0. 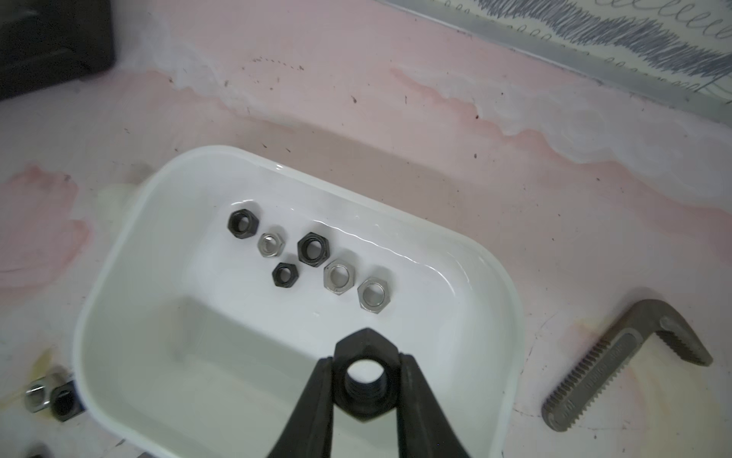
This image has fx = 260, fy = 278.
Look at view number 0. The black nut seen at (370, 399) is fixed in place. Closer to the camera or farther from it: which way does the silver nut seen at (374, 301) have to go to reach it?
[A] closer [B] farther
[A]
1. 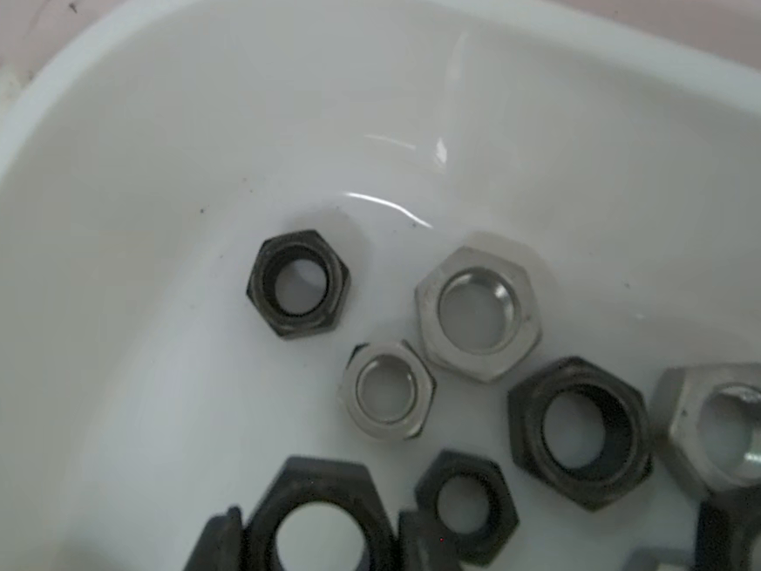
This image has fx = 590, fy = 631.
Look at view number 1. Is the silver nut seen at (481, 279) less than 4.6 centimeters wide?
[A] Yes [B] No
[A]
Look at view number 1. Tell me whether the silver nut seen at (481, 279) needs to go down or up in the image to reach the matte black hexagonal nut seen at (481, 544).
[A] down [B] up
[A]
